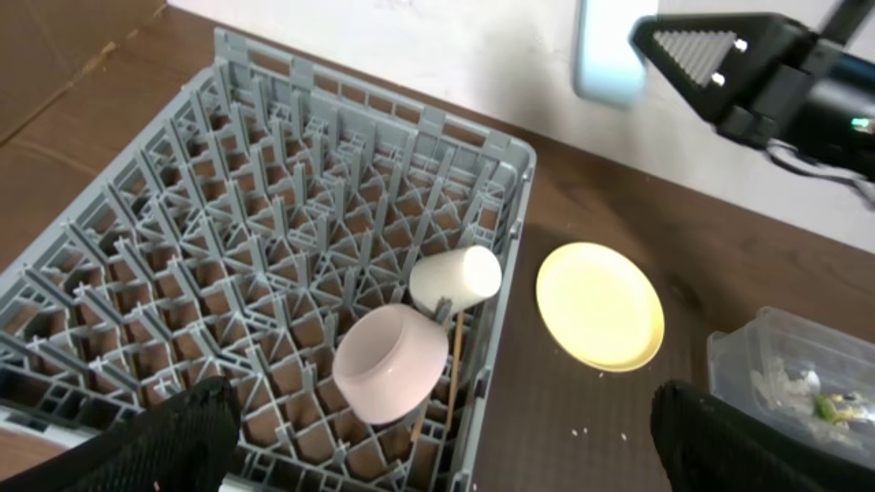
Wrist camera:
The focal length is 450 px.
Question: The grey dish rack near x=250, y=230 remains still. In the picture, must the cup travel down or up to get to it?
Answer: up

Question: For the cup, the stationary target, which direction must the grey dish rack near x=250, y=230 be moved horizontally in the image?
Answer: right

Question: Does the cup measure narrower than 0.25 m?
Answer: Yes.

